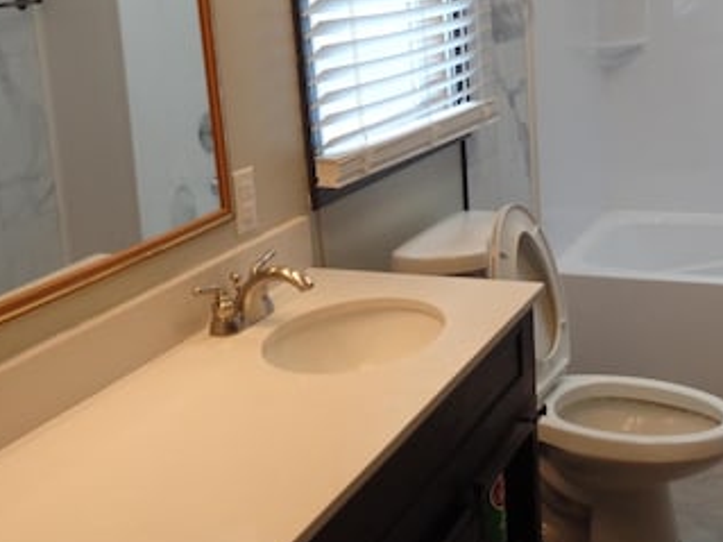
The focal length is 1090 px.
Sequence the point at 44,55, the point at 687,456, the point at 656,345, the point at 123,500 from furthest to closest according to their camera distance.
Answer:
the point at 656,345
the point at 687,456
the point at 44,55
the point at 123,500

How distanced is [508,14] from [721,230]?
1.49 metres

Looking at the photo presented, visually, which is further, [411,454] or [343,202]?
[343,202]

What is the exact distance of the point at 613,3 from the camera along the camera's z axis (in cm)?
405

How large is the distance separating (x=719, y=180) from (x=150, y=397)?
10.2 feet

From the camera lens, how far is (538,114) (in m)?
3.39

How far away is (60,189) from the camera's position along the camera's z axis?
62.4 inches

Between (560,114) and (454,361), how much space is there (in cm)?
222

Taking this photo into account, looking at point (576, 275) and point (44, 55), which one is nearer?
point (44, 55)

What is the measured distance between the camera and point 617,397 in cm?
263

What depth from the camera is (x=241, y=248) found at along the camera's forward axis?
2.00 m

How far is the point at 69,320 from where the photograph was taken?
1611 mm

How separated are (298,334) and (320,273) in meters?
0.26

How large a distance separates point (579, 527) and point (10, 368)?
5.20 ft

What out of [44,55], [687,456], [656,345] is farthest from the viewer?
[656,345]

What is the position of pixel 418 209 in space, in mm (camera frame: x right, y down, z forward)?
(138, -148, 2626)

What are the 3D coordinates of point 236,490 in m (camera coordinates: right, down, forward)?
(-0.14, 0.25, 1.29)

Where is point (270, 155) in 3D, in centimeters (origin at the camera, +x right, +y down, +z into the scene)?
(-17, -22, 208)

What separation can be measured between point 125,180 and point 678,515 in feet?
5.88

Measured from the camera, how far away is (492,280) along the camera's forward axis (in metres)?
2.18

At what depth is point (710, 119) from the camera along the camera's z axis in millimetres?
4103

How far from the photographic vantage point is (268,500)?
1.26 meters
